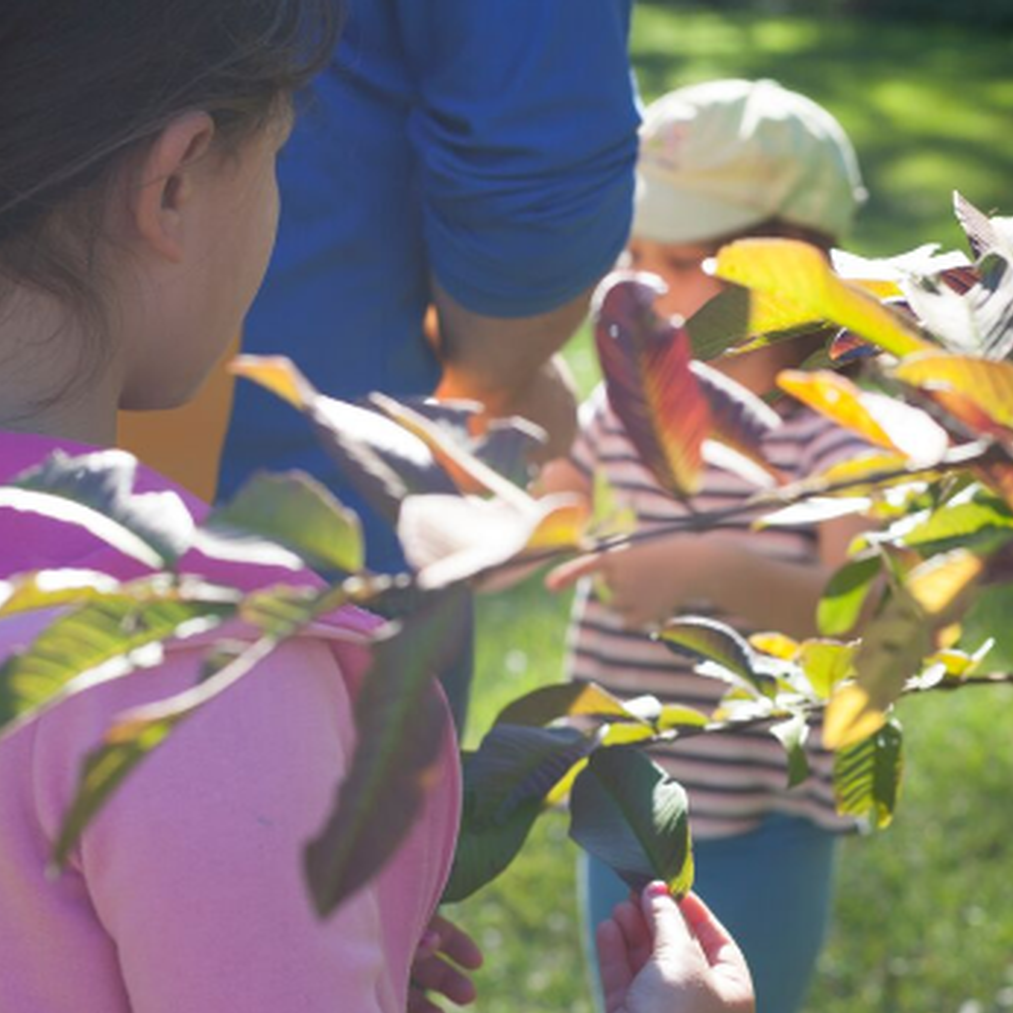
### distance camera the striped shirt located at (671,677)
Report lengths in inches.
104.5 in.

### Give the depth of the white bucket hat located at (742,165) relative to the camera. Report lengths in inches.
106.8 in.

